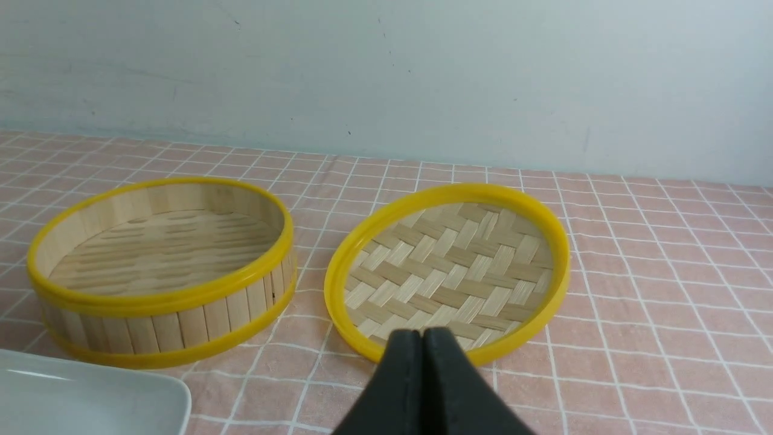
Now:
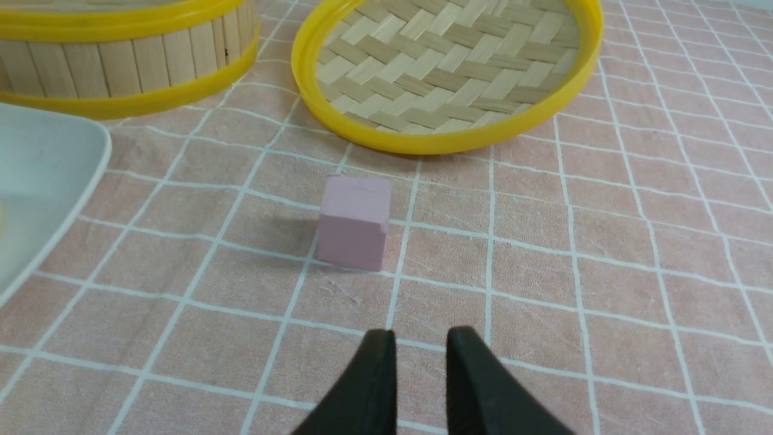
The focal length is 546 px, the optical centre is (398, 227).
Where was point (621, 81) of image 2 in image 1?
[599, 275]
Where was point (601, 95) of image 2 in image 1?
[584, 292]
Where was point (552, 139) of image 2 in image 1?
[544, 341]
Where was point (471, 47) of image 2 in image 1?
[468, 266]
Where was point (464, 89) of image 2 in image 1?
[465, 306]
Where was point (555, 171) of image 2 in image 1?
[549, 375]
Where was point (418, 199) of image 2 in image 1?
hidden
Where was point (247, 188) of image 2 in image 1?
[296, 422]
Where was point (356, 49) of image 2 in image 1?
[375, 274]
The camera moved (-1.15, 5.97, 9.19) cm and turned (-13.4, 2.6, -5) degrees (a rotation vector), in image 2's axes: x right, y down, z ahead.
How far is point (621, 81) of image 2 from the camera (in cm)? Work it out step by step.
Same point in image 1: (599, 275)
Lens distortion: small
With the camera's turn undone = (599, 275) rotated by (13.4, -2.6, 5) degrees = (573, 163)
Parallax in y = 163 - 81 = 82 px
Pixels from centre = 163 - 227 = -64 px
Depth = (focal length · move down - pixels from centre · move ahead) / parallax = (546 · 5.97 - (-64) · 9.19) / 82 = (3259.62 - (-588.16)) / 82 = 3847.78 / 82 = 46.9 cm
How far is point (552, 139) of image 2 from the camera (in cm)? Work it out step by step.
Same point in image 1: (544, 341)
Lens distortion: small
With the camera's turn undone = (544, 341) rotated by (13.4, -2.6, 5) degrees = (510, 222)
Parallax in y = 222 - 139 = 83 px
Pixels from centre = 222 - 227 = -5 px
Depth = (focal length · move down - pixels from centre · move ahead) / parallax = (546 · 5.97 - (-5) · 9.19) / 83 = (3259.62 - (-45.95)) / 83 = 3305.57 / 83 = 39.8 cm
